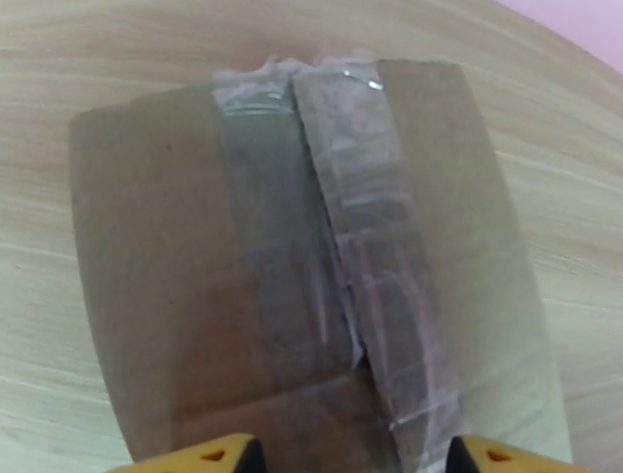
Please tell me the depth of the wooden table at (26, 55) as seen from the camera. It's about 25.1cm away.
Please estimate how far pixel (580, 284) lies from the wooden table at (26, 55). Approximately 53.1cm.
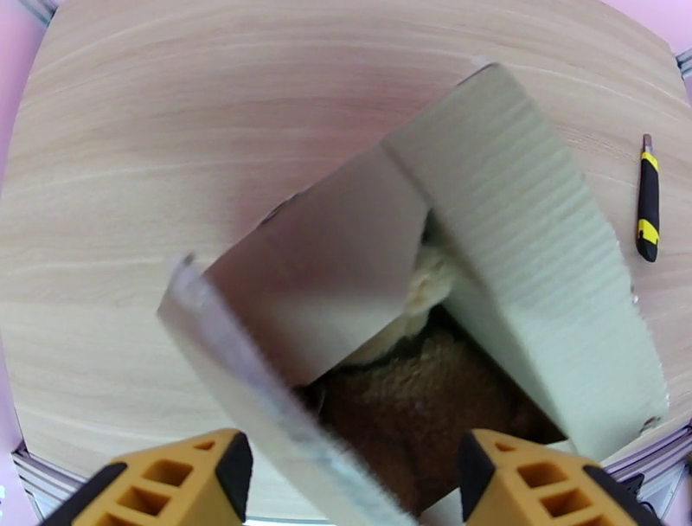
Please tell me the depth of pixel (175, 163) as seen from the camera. It's about 30.4cm away.
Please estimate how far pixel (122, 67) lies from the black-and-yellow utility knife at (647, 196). Approximately 64.6cm.
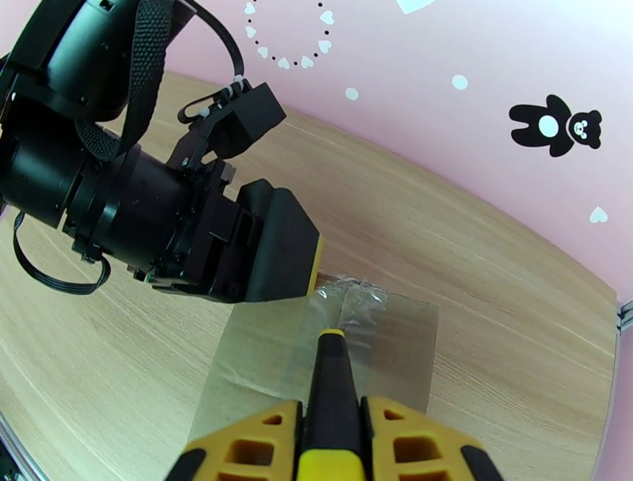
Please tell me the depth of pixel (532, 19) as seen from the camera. It's about 25.5cm away.
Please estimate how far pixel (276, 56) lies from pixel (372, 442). Approximately 56.4cm.
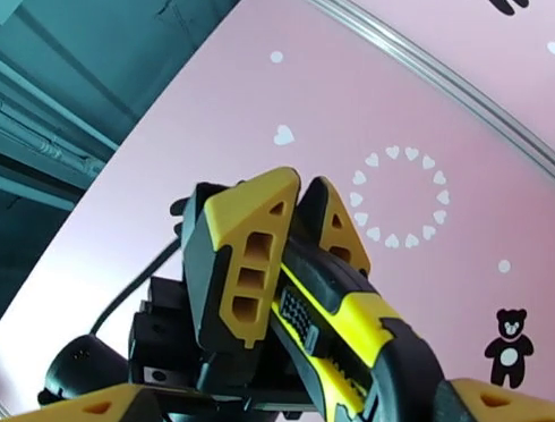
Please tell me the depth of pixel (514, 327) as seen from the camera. It's about 72.4cm away.
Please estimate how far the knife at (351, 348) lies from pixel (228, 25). Approximately 83.9cm.
